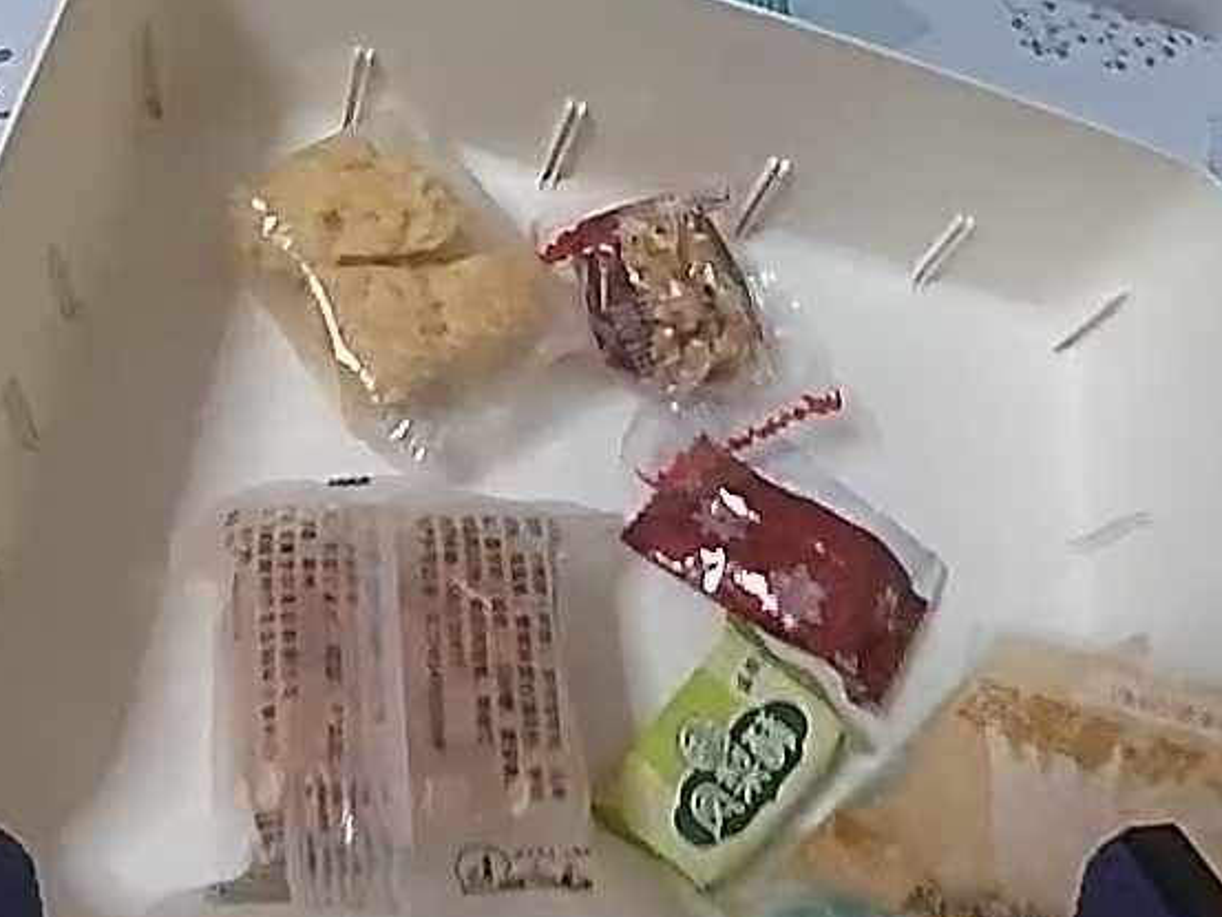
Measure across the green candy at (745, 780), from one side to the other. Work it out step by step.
Real span ≈ 4.3 cm
Edge pixels: (659, 711), (793, 819)
Span in pixels = √((793 − 659)² + (819 − 711)²) = 172 px
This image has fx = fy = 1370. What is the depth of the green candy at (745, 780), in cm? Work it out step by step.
Distance from the camera = focal length × real span ÷ span in pixels = 1370 × 4.3 ÷ 172 = 34.2 cm
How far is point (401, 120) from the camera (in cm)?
37.8
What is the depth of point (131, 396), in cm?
34.3
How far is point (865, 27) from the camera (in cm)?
45.8
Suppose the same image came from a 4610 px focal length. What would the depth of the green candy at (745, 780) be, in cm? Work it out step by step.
Distance from the camera = focal length × real span ÷ span in pixels = 4610 × 4.3 ÷ 172 = 115.2 cm
